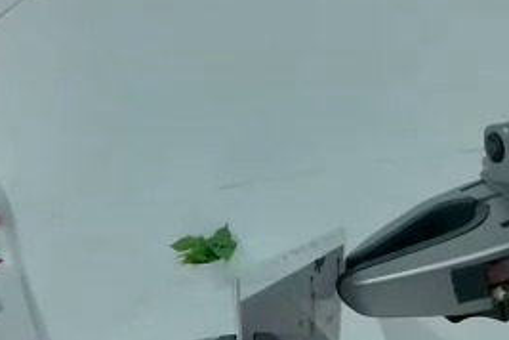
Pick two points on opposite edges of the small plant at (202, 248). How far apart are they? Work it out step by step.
Real size ≈ 16.9 cm
Opposite edges: (180, 254), (235, 241)
Apparent size = √((235 − 180)² + (254 − 241)²) = 57 px
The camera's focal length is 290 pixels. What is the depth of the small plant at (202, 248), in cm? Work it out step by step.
Distance from the camera = focal length × real size / apparent size = 290 × 16.9 / 57 = 86.0 cm
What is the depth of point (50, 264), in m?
1.06
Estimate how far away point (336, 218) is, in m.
0.80
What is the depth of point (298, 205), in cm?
81.6
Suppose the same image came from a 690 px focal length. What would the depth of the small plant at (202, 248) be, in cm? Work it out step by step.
Distance from the camera = focal length × real size / apparent size = 690 × 16.9 / 57 = 204.6 cm
